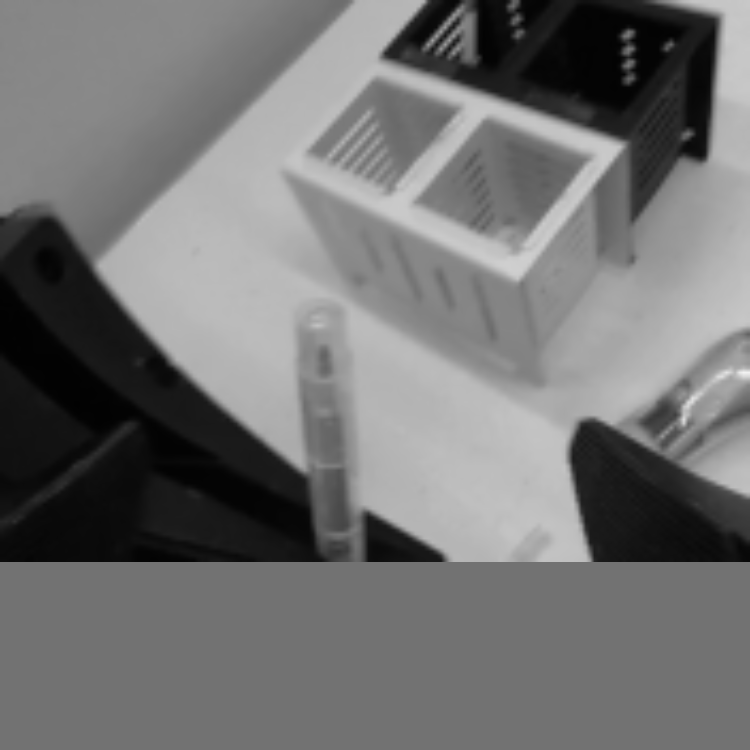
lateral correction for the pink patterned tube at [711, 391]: right
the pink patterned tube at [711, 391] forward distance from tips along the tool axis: 17 centimeters
